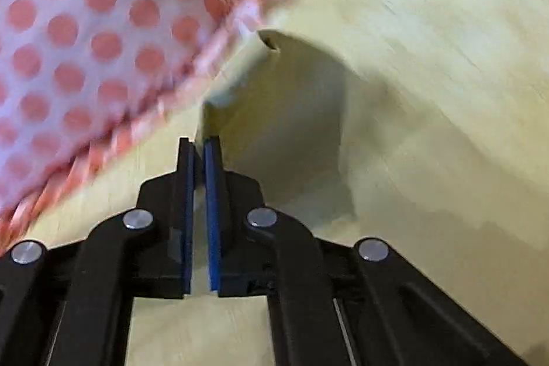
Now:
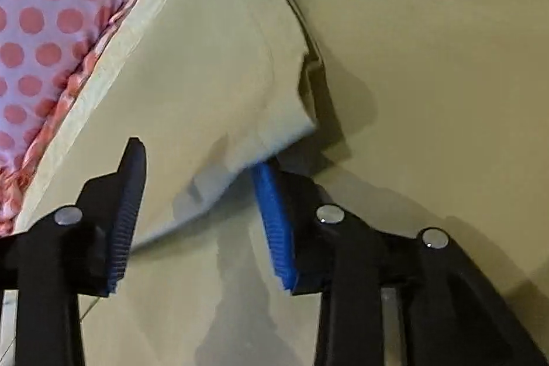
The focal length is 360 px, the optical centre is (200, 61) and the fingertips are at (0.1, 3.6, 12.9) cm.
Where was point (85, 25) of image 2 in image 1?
[128, 99]
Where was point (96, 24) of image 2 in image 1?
[140, 100]
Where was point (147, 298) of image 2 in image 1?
out of view
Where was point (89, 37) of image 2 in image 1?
[128, 111]
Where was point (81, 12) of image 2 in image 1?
[128, 85]
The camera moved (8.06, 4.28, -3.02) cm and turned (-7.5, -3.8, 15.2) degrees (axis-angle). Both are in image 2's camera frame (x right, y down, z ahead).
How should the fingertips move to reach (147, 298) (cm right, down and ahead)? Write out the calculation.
Same point in image 1: out of view, so can't triangulate
Depth ≈ 13.5 cm
Right of the camera ≈ -2.4 cm
Down from the camera ≈ 10.6 cm
Offset = (right, down, depth) − fingertips = (-2.4, 10.6, 13.5) − (0.1, 3.6, 12.9) = (-2.5, 7.0, 0.6) cm
If I closed now, would that point be between the fingertips? no
